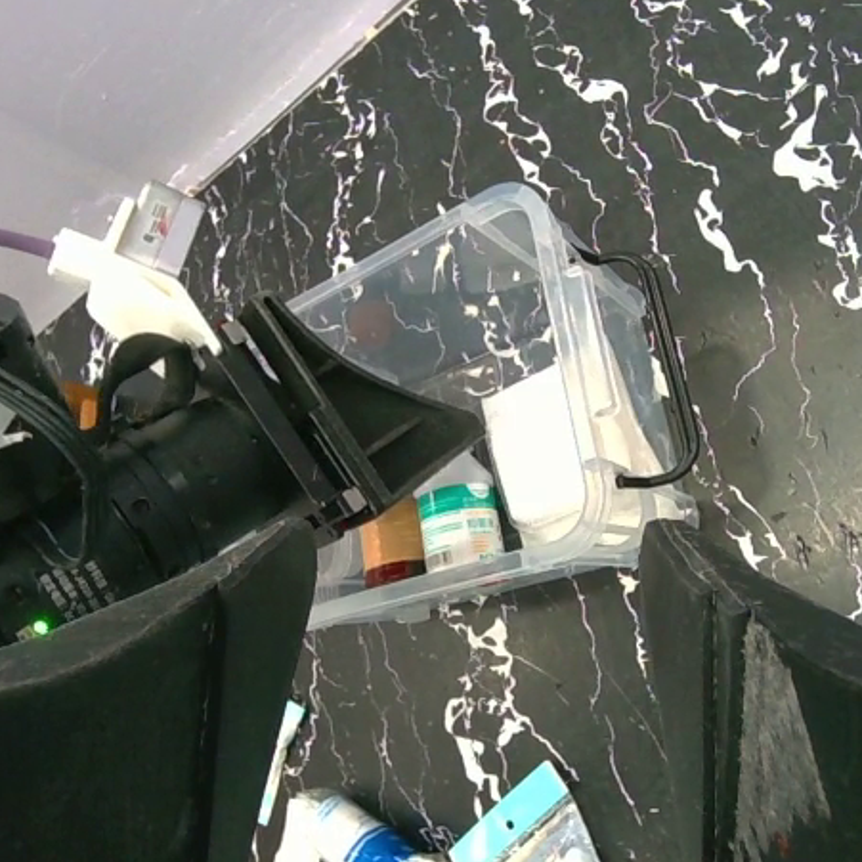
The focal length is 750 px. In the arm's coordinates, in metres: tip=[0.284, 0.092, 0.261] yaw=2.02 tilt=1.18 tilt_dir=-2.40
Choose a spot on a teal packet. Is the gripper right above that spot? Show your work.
Teal packet: at (530, 851)
Where the gripper would land: (791, 575)
Gap right in the picture ≈ -0.137 m
Gap up in the picture ≈ -0.137 m
Picture right, in the arm's axes = (cos(yaw), sin(yaw)) = (cos(2.02), sin(2.02)) = (-0.434, 0.901)
Picture up, in the arm's axes = (-sin(yaw), cos(yaw)) = (-0.901, -0.434)
Move = gap right × picture right + gap up × picture up = -0.137 × (-0.434, 0.901) + (-0.137) × (-0.901, -0.434) = (0.183, -0.064) m
Target = tip + move = (0.284, 0.092) + (0.183, -0.064) = (0.467, 0.028) m
Distance to move = √(0.183² + (-0.064)²) = 0.194 m
Lined up (within 0.02 m)? 0.194 ≥ 0.02, so no
